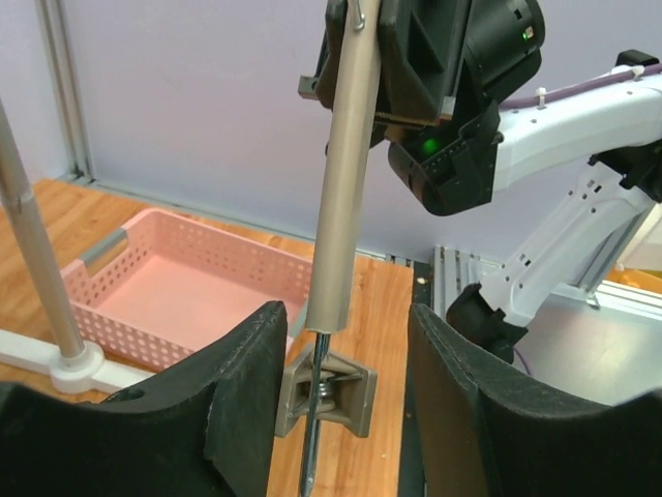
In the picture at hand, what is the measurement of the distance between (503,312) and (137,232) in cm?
51.3

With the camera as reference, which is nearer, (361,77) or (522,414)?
(522,414)

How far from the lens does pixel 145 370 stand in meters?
0.543

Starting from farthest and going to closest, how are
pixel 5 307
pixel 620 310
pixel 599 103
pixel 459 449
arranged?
pixel 620 310
pixel 5 307
pixel 599 103
pixel 459 449

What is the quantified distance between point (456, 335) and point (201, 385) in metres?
0.061

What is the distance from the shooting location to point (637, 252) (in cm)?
171.0

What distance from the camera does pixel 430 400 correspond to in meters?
0.101

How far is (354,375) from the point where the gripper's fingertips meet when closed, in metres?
0.022

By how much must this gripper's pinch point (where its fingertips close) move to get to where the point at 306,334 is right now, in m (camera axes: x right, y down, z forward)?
(-0.039, 0.104, 0.492)

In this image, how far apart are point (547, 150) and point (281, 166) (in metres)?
0.557

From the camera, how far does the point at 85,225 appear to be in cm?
75.5

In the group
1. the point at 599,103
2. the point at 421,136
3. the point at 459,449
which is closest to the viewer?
the point at 459,449

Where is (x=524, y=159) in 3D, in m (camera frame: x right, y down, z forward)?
(0.157, -0.071, 0.356)

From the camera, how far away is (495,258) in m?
0.866

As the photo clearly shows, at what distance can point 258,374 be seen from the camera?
107mm

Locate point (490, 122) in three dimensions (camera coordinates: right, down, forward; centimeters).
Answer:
(11.3, -8.9, 31.2)

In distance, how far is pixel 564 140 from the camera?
360mm

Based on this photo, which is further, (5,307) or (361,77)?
(5,307)

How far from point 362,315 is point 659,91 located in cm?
46.4

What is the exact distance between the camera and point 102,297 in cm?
62.1

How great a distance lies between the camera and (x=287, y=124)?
0.793 metres

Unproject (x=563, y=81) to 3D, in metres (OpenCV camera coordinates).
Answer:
(0.350, -0.251, 0.657)

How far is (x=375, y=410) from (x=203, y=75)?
0.609 metres

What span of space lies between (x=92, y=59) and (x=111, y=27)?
74 mm

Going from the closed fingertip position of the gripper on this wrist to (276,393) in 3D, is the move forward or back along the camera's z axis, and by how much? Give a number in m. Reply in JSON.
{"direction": "back", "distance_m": 0.018}

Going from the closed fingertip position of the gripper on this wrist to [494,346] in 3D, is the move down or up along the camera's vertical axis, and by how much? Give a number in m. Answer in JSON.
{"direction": "down", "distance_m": 0.094}
